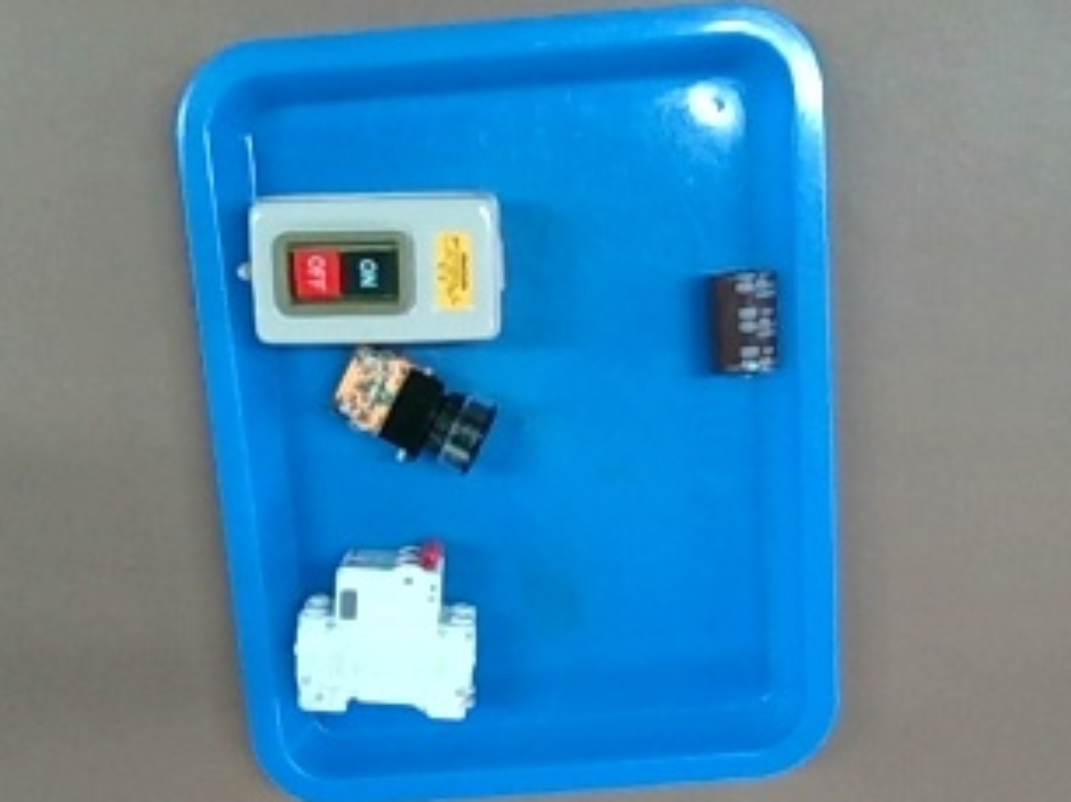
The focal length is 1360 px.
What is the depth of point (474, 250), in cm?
53.8
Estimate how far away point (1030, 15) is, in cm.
56.5
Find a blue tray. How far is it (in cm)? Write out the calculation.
Pixel: (638, 530)
Opposite edges: (493, 25), (551, 790)
Size in pixels = sqrt((551 - 493)^2 + (790 - 25)^2) = 767 px
True size ≈ 33.0 cm
Depth = focal length * true size / size in pixels = 1360 * 33.0 / 767 = 58.5 cm
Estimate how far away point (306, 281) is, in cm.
53.9
